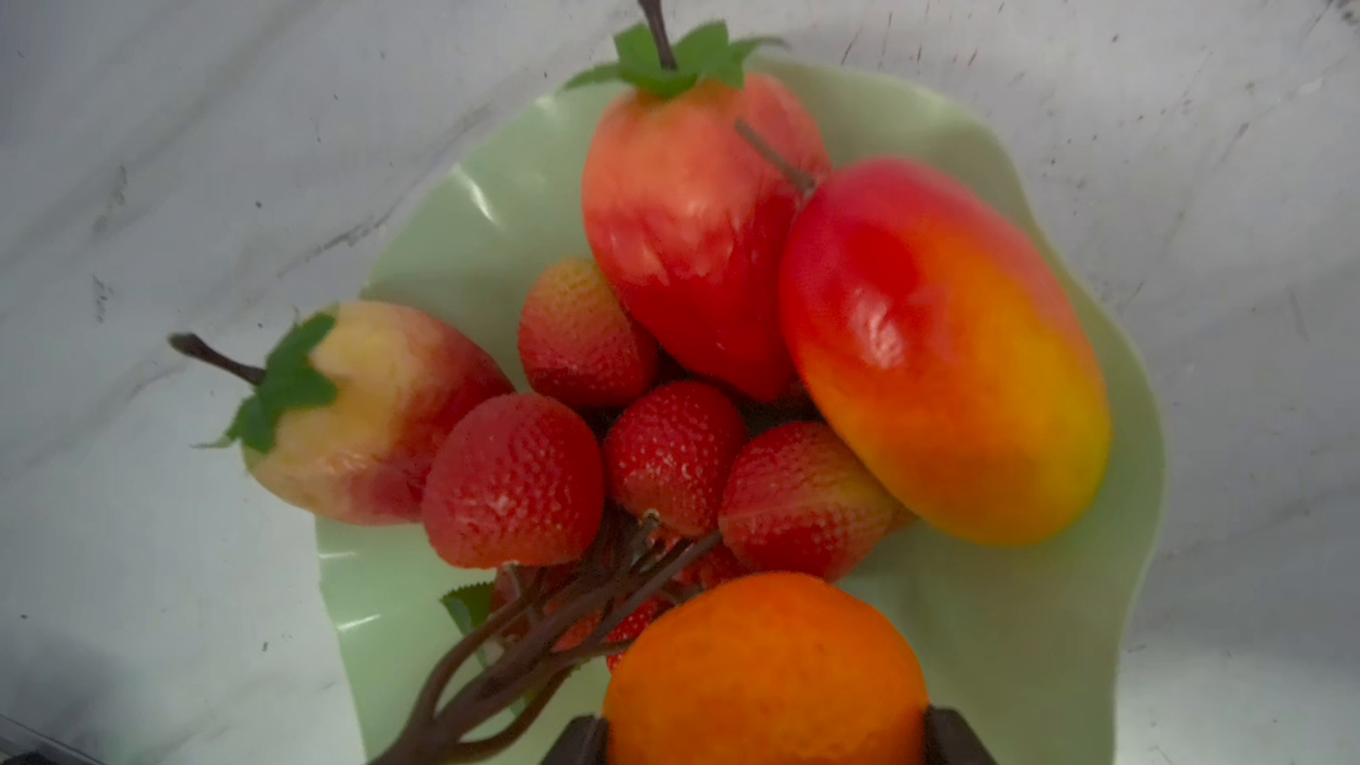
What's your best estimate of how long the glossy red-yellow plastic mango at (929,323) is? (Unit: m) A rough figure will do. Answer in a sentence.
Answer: My estimate is 0.07 m.
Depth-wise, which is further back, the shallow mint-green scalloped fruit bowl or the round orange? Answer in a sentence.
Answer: The shallow mint-green scalloped fruit bowl is further.
